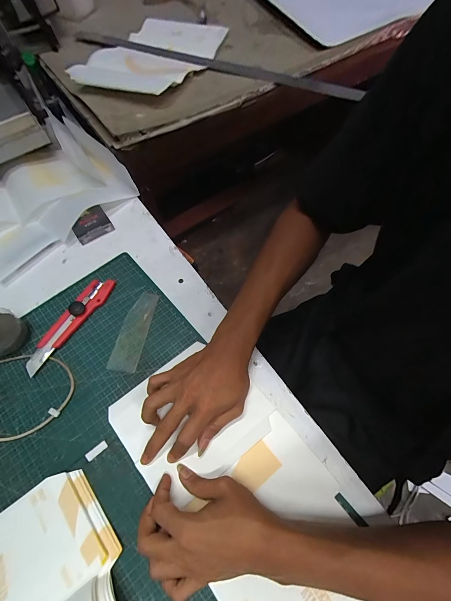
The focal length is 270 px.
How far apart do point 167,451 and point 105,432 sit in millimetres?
87

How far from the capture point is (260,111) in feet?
1.897

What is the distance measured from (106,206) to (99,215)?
2.3 cm

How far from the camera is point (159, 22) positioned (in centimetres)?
68.2

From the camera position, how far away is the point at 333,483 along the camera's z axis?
0.945ft

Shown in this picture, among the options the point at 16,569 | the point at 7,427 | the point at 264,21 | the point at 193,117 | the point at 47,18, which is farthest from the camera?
the point at 47,18

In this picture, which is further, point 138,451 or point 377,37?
point 377,37

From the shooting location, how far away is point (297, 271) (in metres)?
0.391

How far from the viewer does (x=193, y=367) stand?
326 millimetres

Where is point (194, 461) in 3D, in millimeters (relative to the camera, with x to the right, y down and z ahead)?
(-37, 196, 304)

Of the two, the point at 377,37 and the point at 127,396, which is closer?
the point at 127,396

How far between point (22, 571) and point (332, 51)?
2.971 ft

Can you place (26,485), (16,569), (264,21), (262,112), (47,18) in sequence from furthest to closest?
1. (47,18)
2. (264,21)
3. (262,112)
4. (26,485)
5. (16,569)

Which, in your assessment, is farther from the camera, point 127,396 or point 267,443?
point 127,396

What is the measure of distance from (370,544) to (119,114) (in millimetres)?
660

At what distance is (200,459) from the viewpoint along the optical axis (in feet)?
0.998

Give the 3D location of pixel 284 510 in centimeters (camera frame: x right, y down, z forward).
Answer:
(6.6, 23.7, 27.4)

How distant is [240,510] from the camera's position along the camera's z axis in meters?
0.237

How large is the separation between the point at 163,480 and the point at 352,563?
0.199m

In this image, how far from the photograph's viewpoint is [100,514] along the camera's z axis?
27.9 centimetres

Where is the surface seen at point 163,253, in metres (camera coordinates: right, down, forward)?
(-0.102, -0.070, 0.475)

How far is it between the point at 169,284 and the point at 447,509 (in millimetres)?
1126

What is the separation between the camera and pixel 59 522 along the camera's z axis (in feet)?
0.886
